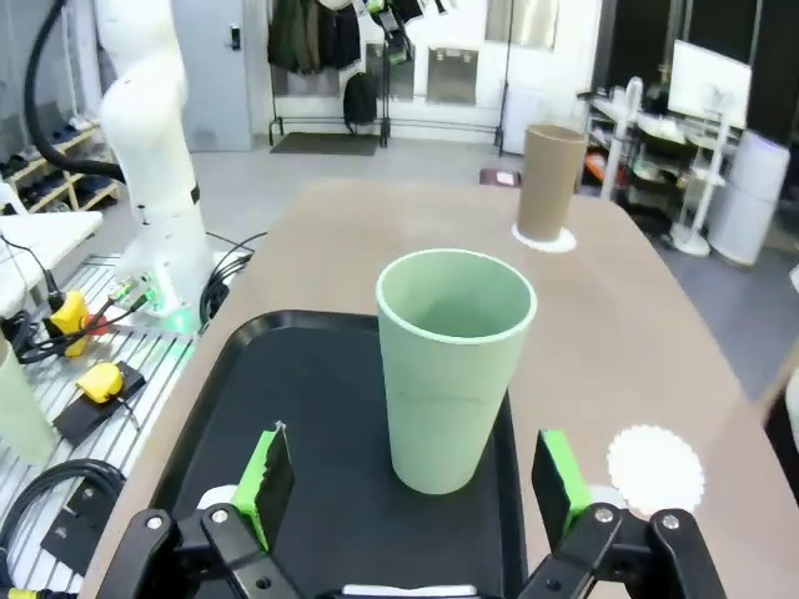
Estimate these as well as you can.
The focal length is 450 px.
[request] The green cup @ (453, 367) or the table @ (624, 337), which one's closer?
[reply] the green cup
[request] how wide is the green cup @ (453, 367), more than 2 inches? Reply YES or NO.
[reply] YES
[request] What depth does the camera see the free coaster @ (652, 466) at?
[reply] 12.9 inches
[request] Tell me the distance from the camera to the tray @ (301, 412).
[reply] 14.5 inches
